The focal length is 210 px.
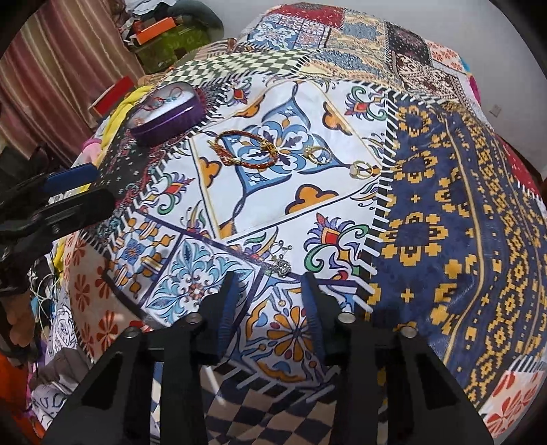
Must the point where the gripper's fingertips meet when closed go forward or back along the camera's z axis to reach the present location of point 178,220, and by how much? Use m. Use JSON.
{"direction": "forward", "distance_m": 0.027}

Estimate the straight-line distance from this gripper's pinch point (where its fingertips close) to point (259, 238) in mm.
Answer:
32

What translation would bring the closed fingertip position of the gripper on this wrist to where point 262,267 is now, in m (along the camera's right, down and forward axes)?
(-0.004, -0.010, 0.005)

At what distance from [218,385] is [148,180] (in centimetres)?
18.5

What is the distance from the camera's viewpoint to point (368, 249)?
0.361ft

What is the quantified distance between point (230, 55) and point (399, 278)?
0.40 metres

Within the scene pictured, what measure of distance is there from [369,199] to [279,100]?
5.26 inches

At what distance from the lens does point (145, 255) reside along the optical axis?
14.4 centimetres

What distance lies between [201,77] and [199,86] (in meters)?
0.03

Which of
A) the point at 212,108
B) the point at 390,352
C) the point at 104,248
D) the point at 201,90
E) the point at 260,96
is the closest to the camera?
the point at 390,352

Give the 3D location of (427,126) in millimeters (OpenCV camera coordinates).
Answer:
(153, -96, 141)

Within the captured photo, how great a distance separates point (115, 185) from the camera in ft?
0.61

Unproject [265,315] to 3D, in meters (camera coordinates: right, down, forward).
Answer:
(-0.001, 0.052, 0.117)

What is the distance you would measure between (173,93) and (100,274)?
0.795 feet

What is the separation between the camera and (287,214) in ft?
0.49

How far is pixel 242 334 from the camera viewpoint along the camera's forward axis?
11.0 cm

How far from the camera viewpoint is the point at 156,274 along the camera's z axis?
0.14 m

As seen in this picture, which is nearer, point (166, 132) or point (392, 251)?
point (392, 251)

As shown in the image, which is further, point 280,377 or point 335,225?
point 335,225

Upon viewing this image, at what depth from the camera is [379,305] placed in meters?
0.09

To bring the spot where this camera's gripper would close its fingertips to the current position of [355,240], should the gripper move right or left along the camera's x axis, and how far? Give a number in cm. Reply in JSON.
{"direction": "right", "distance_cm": 5.4}

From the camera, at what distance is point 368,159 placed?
161 millimetres

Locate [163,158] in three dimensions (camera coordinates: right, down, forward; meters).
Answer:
(-0.106, -0.070, 0.192)

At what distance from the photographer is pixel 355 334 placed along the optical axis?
6.5 centimetres

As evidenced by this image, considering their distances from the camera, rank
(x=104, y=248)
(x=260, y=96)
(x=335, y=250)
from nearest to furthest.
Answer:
(x=335, y=250) → (x=104, y=248) → (x=260, y=96)

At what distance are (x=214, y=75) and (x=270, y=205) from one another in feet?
0.78

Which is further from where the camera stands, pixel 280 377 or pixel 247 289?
pixel 247 289
